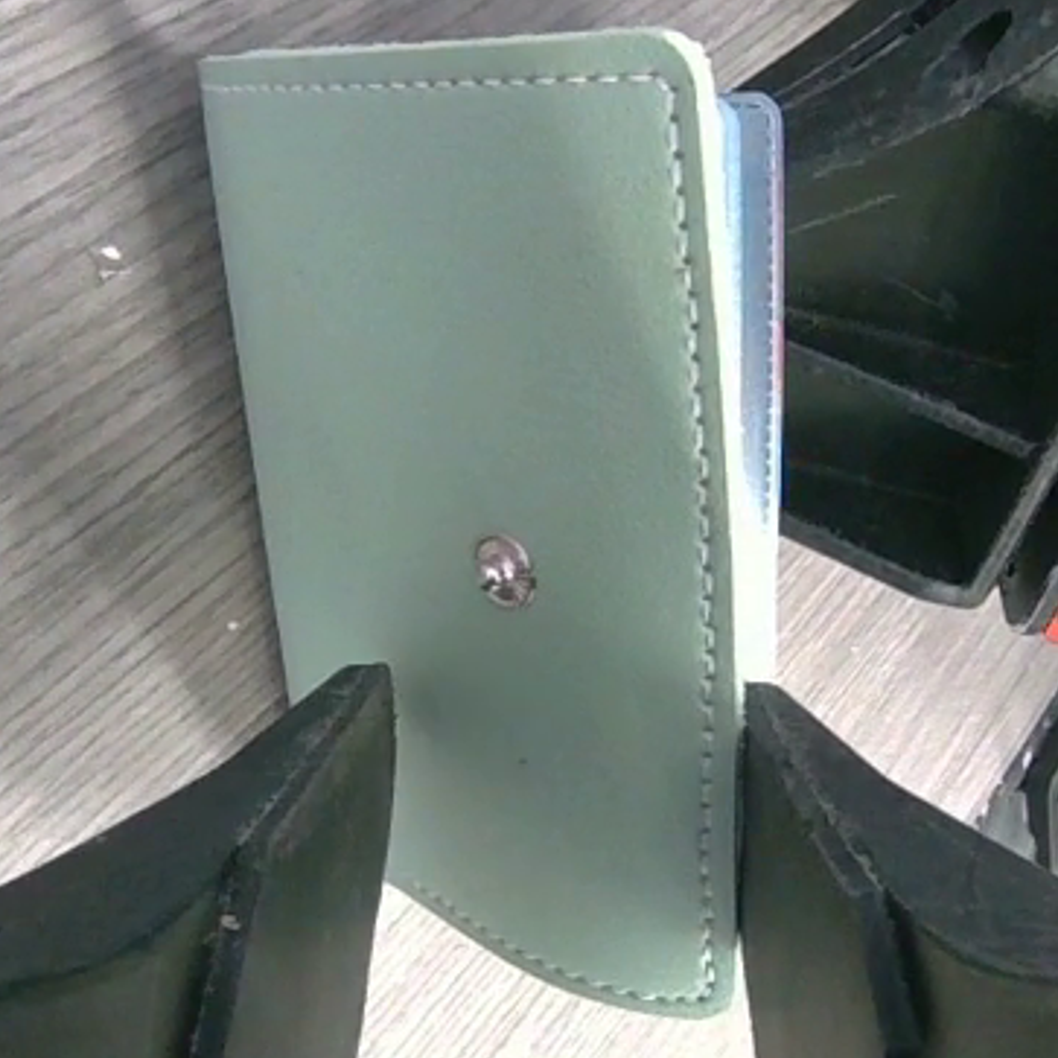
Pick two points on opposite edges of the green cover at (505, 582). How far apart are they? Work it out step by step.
True size ≈ 10.7 cm
Endpoints: (456, 44), (542, 975)
Size in the image = √((542 - 456)² + (975 - 44)²) = 935 px
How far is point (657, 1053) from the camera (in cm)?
29.3
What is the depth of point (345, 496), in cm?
15.4
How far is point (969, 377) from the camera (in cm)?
14.6
